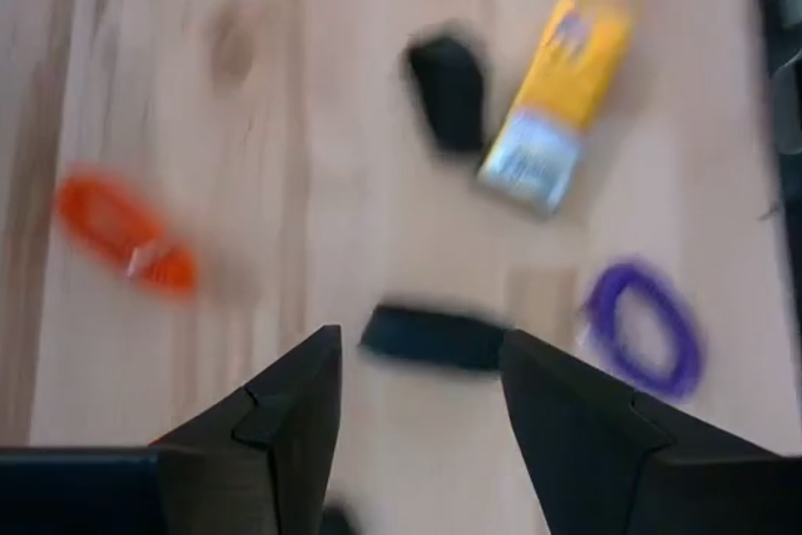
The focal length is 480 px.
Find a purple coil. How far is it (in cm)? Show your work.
Location: (628, 275)
Edge pixels: (597, 281), (696, 387)
Size in the image = √((696 − 597)² + (387 − 281)²) = 145 px
True size ≈ 5.8 cm
Distance from the camera = focal length × true size ÷ size in the image = 480 × 5.8 ÷ 145 = 19.2 cm
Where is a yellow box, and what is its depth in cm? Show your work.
Location: (529, 162)
Edge pixels: (524, 80), (596, 113)
Size in the image = √((596 − 524)² + (113 − 80)²) = 79 px
True size ≈ 3.3 cm
Distance from the camera = focal length × true size ÷ size in the image = 480 × 3.3 ÷ 79 = 20.1 cm
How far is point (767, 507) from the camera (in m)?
0.042
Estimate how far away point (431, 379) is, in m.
0.192
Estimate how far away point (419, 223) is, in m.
0.201
